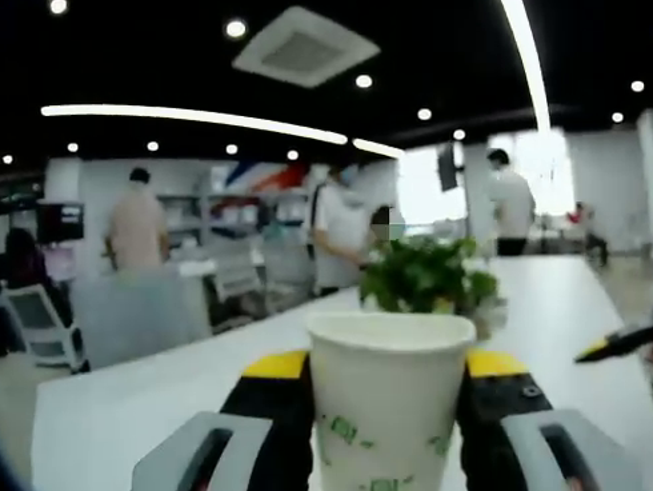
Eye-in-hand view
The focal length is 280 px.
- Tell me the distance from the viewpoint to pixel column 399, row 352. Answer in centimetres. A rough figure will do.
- About 8 centimetres.
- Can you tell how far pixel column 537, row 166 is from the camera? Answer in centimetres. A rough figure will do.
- About 402 centimetres.
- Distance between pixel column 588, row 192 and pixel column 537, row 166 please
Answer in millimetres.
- 1129 millimetres or so.
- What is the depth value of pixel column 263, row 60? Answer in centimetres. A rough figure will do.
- That's 200 centimetres.
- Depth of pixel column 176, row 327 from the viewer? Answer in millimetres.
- That's 864 millimetres.
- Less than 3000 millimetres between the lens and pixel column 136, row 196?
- Yes.
